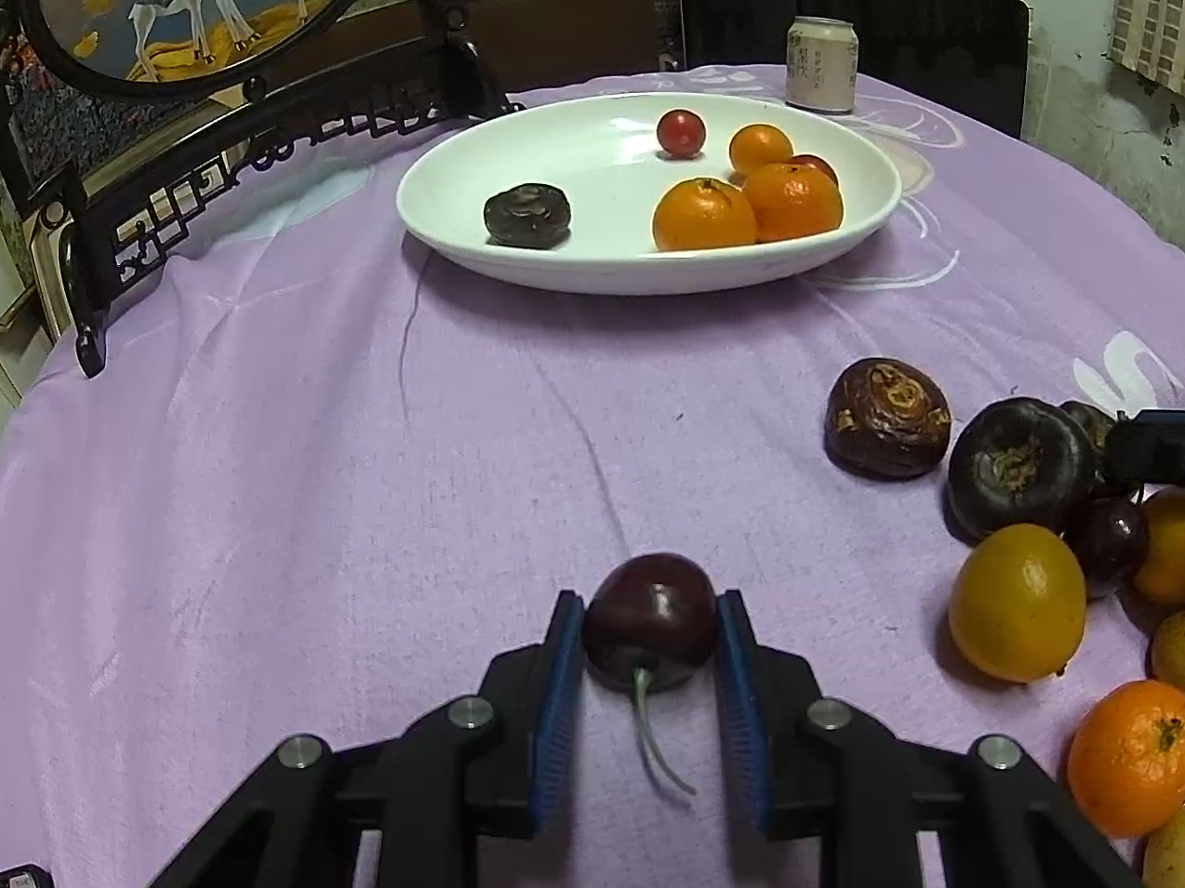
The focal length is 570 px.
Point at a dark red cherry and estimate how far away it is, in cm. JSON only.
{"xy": [649, 619], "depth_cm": 10.5}
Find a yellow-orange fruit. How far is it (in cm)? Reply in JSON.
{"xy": [1017, 603], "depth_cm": 10.1}
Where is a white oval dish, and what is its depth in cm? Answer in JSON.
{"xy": [554, 150], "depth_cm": 32.6}
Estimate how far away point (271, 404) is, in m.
0.192
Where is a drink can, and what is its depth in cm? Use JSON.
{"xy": [821, 66], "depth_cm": 39.4}
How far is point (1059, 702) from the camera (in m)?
0.109
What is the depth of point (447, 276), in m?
0.242
